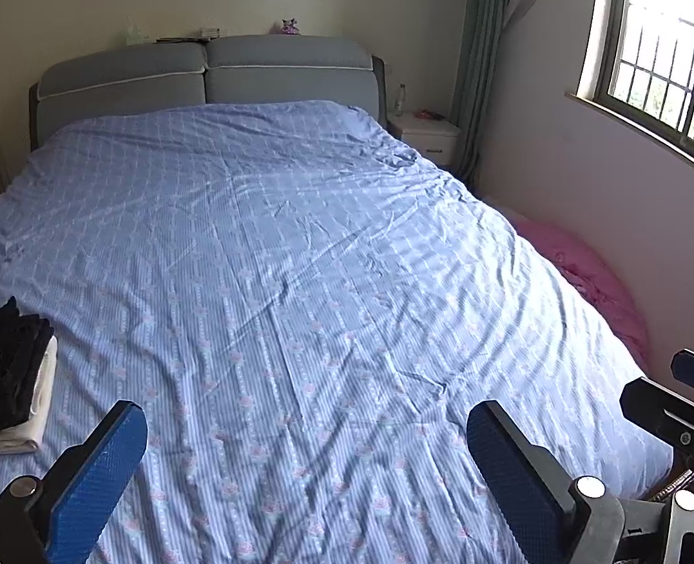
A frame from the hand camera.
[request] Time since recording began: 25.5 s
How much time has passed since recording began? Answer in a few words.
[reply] 25.5 s
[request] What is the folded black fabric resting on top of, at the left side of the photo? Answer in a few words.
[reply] Folded white fabric
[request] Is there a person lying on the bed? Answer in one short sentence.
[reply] No, nobody is lying on the bed.
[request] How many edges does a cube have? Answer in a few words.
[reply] Twelve edges
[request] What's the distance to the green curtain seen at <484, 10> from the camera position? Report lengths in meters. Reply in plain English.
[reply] From the viewpoint of this photo, the green curtain seen at <484, 10> is 1.77 m away.
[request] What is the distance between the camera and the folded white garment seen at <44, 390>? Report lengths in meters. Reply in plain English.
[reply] Measured from the camera, the folded white garment seen at <44, 390> is 0.50 m away.
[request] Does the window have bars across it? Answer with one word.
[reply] Yes
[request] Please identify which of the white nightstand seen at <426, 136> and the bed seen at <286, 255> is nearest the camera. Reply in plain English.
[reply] Out of the white nightstand seen at <426, 136> and the bed seen at <286, 255>, closest to the camera is the bed.
